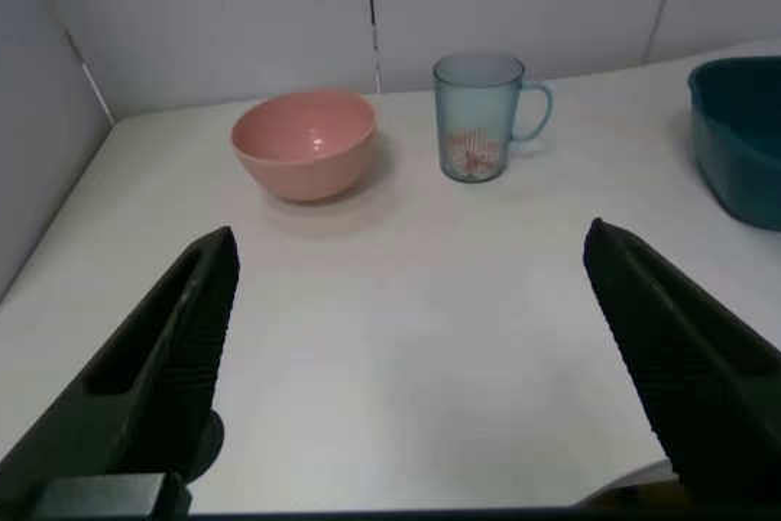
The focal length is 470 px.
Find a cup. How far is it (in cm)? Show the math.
Position in the image: (464, 106)
Edge pixels: (493, 52), (493, 178)
Apparent span = 178 - 52 = 126 px
Actual span ≈ 13.0 cm
Distance from the camera = focal length · actual span / apparent span = 470 · 13.0 / 126 = 48.5 cm
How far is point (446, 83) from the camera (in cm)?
43.9
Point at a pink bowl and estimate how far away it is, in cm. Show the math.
Position in the image: (304, 132)
Edge pixels: (233, 146), (373, 146)
Apparent span = 373 - 233 = 140 px
Actual span ≈ 14.2 cm
Distance from the camera = focal length · actual span / apparent span = 470 · 14.2 / 140 = 47.7 cm
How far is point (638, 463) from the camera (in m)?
0.314
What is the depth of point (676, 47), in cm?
65.2
